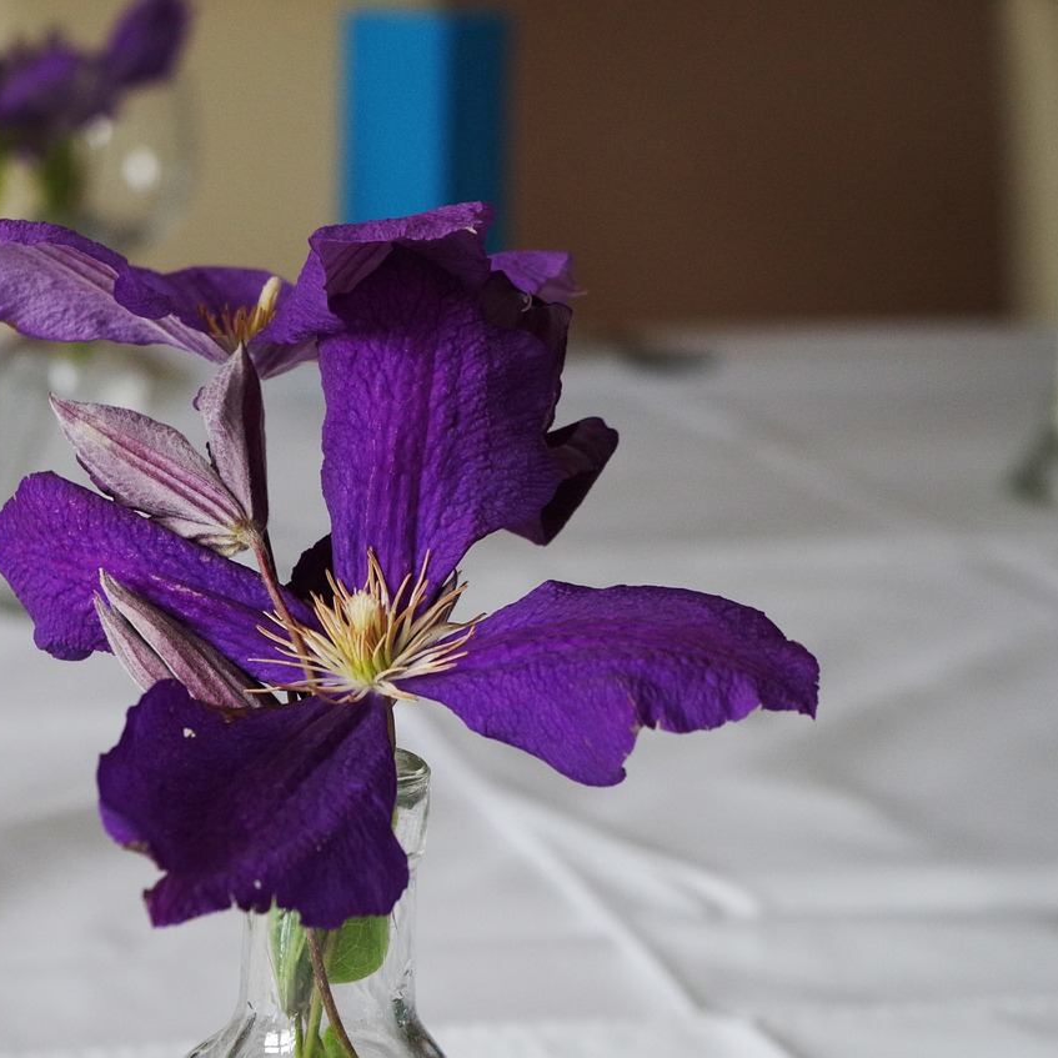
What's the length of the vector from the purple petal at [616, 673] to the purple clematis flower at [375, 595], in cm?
The distance is about 3.9 centimeters.
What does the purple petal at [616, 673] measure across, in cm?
Roughly 2.8 centimeters.
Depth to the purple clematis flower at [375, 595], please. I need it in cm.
40.2 centimeters or so.
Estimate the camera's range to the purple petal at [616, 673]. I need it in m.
Looks like 0.391 meters.
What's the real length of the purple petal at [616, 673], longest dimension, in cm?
Probably 6.0 centimeters.
